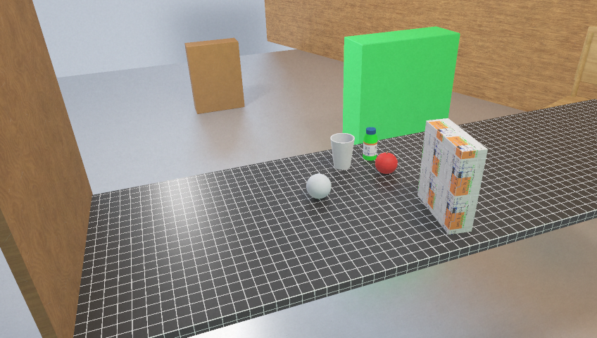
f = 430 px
What distance separates point (300, 326) from the camera? Tell me briefly. It's about 1.68 m away.
Where along the depth axis is the box located at (450, 174), counting from the camera? Tell me briefly. Close to 0.96 m.
What's the distance from my viewpoint to the ball located at (318, 186)? Tell me briefly. Close to 1.12 m.
At what distance from the camera does the bottle located at (369, 144) appear? Tell me briefly. I'd say 1.31 m.
What is the Euclidean distance between the ball located at (318, 186) and the box located at (450, 174)? Tell me briefly. They're about 0.33 m apart.
Which of these two is further from the camera: the cup located at (342, 150), point (386, 311)? Tell me briefly. Probably point (386, 311).
Check whether the distance from the camera to point (328, 189) is below 2 m. (Y/N) Y
